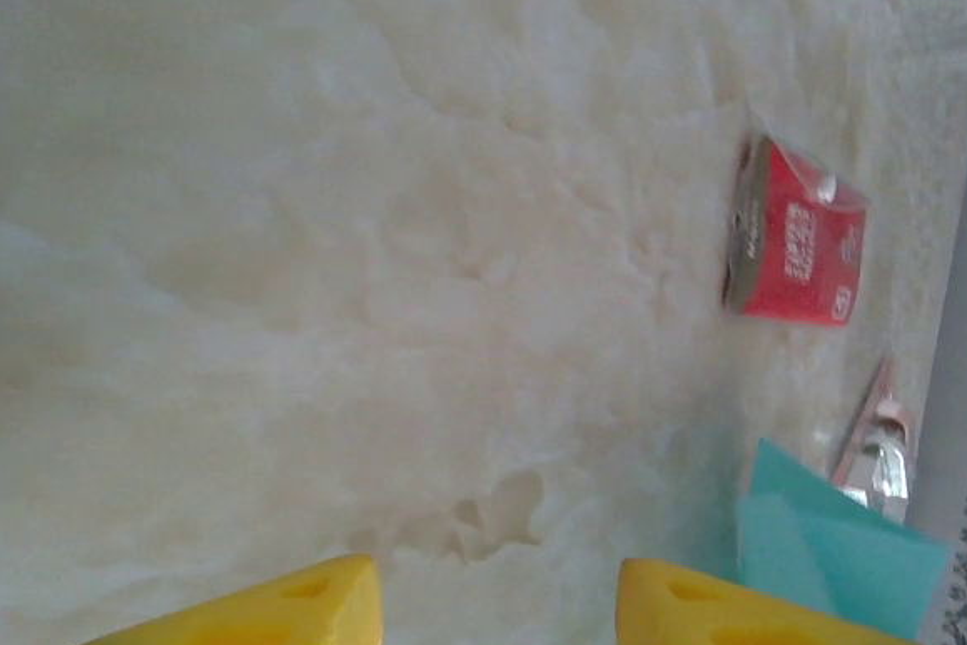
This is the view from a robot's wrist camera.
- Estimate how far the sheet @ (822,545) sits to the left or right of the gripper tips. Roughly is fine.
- 5in right, more or less.
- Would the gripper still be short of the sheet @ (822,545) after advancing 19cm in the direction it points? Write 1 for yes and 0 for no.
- 0
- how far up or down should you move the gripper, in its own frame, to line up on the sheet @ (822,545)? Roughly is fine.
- The gripper should go 4in down.
